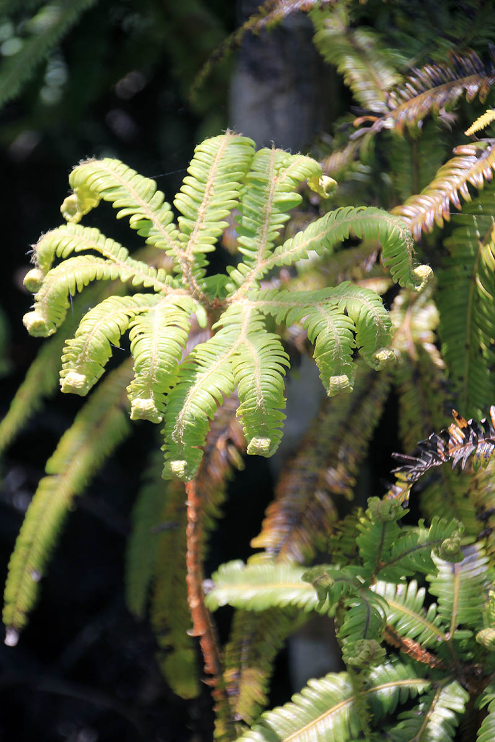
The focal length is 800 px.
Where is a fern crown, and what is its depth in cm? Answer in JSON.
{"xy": [211, 295], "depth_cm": 52.9}
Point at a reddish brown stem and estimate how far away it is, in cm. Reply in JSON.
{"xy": [199, 595], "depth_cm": 55.6}
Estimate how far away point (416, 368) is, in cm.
61.3
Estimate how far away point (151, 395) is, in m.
0.45
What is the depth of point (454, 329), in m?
0.56
